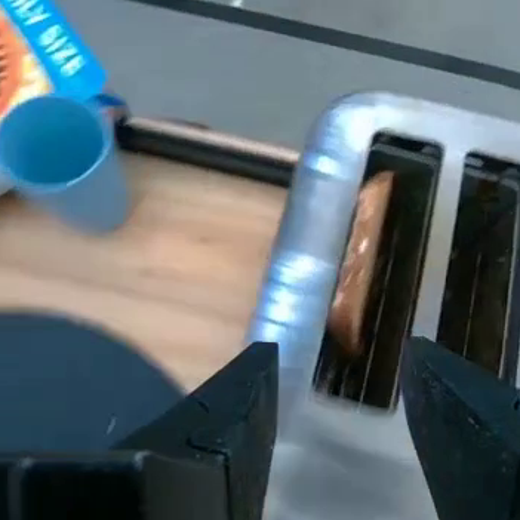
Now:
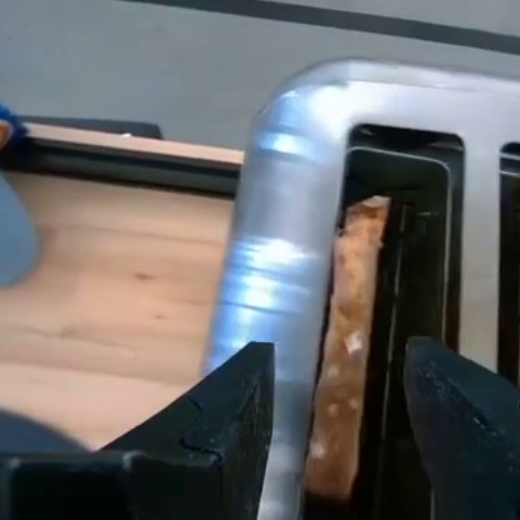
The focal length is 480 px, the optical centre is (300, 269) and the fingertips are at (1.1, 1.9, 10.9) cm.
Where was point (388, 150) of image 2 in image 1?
[396, 152]
